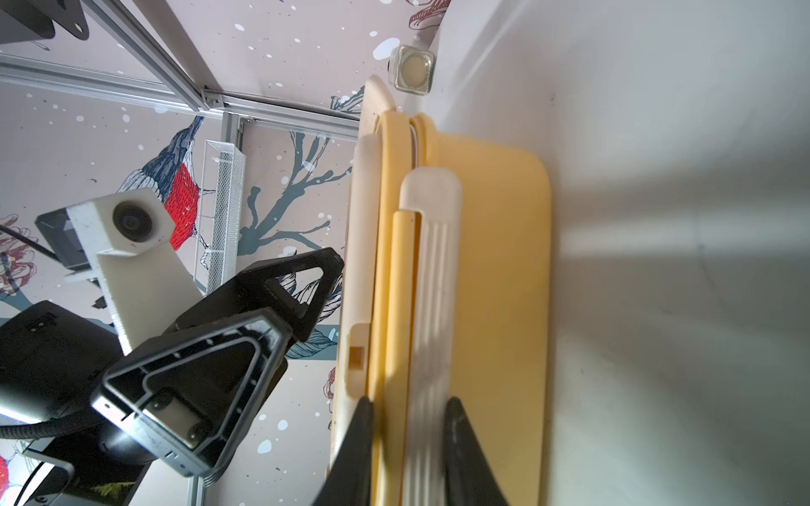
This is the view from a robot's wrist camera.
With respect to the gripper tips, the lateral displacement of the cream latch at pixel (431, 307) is 0.7 cm right.
